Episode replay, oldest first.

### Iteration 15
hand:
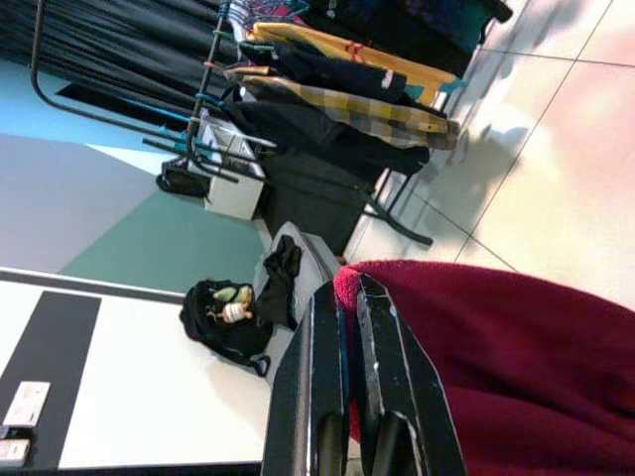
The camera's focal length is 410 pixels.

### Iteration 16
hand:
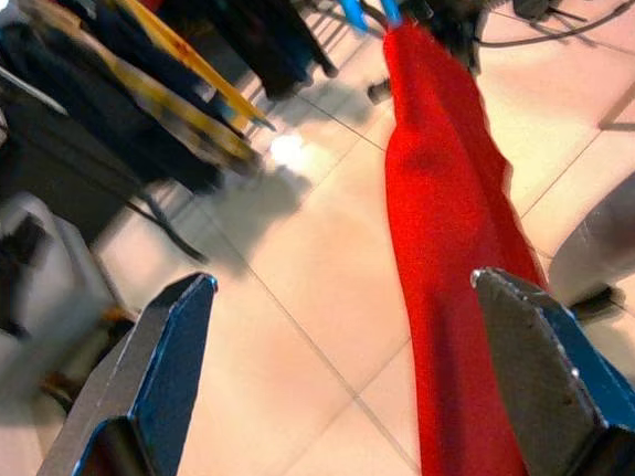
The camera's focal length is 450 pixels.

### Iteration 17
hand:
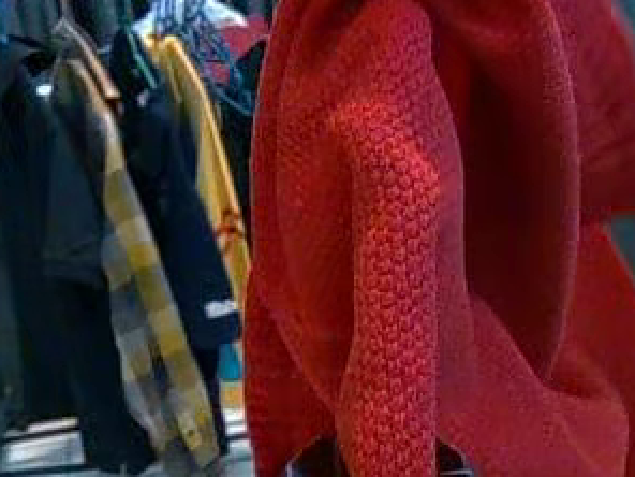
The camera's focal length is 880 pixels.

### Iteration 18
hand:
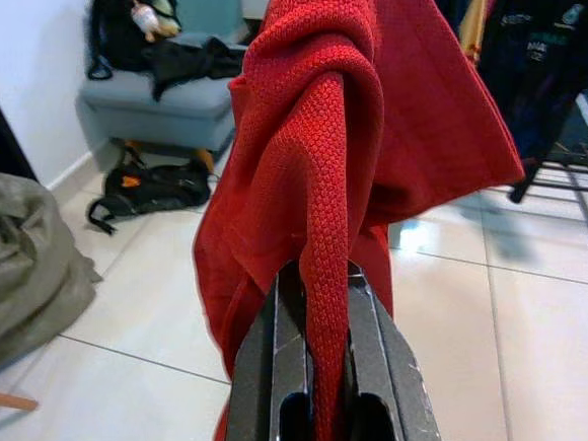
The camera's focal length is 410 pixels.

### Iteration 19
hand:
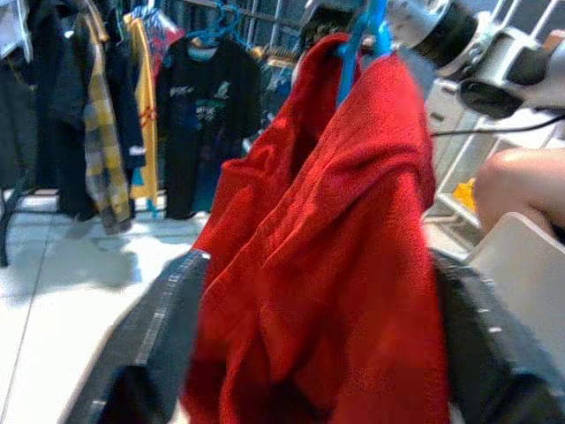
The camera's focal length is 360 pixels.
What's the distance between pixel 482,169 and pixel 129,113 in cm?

92.0 cm

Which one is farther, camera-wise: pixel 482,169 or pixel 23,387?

pixel 23,387

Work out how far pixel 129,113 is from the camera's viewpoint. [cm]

101.6 cm

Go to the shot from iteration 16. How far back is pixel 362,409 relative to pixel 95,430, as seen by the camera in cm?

92.4 cm

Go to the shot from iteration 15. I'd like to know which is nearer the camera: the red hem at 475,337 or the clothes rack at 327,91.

the red hem

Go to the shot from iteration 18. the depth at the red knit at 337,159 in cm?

7.5 cm

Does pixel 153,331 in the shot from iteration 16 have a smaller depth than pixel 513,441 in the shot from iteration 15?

yes

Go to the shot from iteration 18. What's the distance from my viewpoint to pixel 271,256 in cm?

10.7 cm

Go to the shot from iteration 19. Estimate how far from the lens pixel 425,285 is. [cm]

8.7 cm

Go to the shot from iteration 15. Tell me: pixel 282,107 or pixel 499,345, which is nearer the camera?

pixel 499,345

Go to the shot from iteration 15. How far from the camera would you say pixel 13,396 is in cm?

113.3 cm

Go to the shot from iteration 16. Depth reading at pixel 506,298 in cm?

9.6 cm

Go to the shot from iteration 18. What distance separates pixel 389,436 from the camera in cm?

6.2 cm

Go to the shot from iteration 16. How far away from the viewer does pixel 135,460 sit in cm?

7.0 cm

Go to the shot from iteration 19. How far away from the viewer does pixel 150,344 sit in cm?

6.9 cm

